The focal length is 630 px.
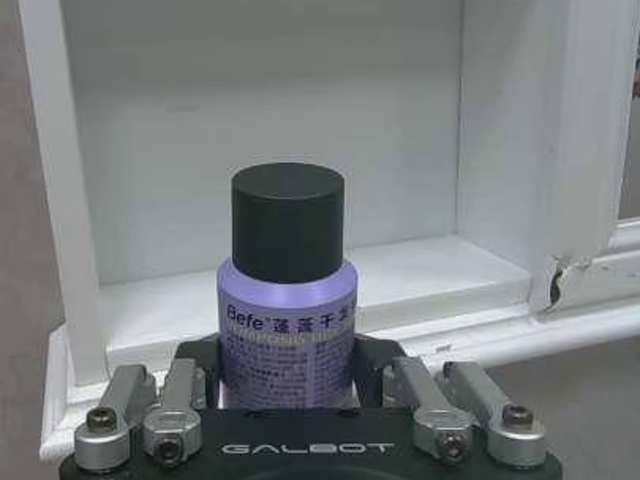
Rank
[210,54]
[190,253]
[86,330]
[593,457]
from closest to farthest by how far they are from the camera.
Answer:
[86,330] < [210,54] < [190,253] < [593,457]

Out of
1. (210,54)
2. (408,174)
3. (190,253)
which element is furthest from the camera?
(408,174)

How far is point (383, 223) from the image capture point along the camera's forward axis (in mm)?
468

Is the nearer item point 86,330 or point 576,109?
point 86,330

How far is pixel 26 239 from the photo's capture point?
389mm

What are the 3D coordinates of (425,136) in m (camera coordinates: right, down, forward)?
(0.076, -0.075, 0.459)

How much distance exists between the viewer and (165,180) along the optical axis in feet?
1.32

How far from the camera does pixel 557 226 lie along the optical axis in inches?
14.97

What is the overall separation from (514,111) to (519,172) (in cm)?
3.9

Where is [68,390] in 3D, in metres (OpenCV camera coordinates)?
(-0.133, 0.080, 0.321)

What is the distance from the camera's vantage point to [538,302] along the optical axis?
1.304ft

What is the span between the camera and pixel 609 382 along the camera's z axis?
1.977ft

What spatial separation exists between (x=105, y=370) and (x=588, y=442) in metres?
0.48

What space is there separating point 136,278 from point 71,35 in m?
0.16

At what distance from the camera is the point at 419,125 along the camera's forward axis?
455 millimetres

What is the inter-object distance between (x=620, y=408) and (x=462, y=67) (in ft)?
1.22

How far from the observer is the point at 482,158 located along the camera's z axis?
0.44 m

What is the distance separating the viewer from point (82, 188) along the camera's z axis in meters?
0.29

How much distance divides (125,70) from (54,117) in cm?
11.0

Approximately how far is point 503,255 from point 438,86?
127mm

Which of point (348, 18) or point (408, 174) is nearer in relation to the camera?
point (348, 18)

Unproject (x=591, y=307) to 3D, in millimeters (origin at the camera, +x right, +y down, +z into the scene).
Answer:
(169, 42, 412)

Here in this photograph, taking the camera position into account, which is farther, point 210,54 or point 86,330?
point 210,54
